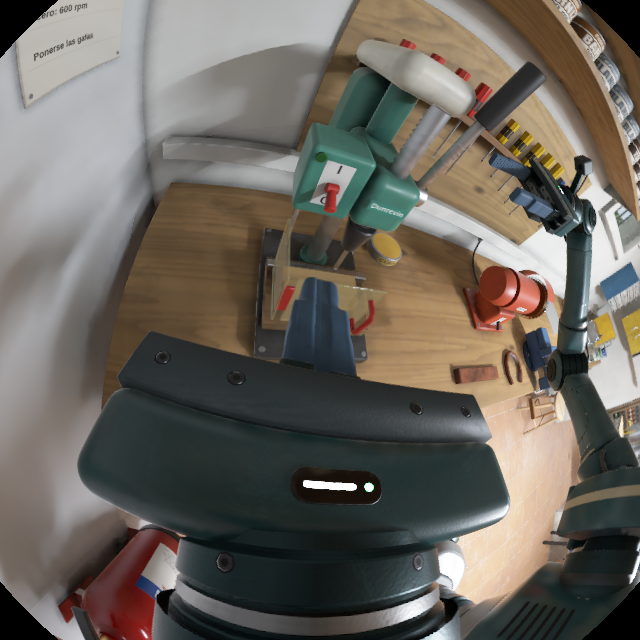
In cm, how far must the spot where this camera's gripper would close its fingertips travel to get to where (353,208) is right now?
16.0

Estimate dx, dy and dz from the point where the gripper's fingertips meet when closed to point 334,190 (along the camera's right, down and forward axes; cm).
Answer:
(1.6, -11.2, 7.2)

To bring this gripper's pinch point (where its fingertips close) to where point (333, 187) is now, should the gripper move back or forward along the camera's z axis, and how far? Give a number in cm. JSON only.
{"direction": "forward", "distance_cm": 7.1}

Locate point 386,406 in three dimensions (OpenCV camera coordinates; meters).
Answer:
(0.018, 0.024, 0.064)

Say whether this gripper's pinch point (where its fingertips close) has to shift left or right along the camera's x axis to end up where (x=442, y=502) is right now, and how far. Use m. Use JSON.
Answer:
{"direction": "right", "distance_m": 0.030}

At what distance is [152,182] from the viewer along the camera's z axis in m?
0.527

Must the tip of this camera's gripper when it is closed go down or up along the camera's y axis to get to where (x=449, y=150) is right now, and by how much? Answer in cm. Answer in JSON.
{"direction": "up", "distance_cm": 18.0}

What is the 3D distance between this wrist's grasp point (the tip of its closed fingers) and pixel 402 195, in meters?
0.166

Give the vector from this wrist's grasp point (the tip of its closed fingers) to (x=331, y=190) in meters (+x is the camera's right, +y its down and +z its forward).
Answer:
(0.013, -0.112, 0.072)

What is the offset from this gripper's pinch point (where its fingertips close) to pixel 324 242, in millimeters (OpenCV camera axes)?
(10, -131, 306)

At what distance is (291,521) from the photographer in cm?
3.4

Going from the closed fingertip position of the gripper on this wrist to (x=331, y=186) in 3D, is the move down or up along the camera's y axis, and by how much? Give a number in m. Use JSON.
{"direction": "up", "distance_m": 0.116}

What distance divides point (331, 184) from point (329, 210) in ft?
0.092

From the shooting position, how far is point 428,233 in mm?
810

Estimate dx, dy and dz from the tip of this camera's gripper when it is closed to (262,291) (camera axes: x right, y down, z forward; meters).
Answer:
(-0.109, -0.038, 0.315)

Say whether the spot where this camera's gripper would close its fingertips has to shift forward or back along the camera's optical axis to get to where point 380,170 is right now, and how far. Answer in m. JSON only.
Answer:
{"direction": "forward", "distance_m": 0.070}

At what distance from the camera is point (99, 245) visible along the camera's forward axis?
0.354m

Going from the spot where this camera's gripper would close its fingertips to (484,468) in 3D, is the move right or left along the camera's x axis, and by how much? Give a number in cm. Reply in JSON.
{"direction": "right", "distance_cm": 4.8}
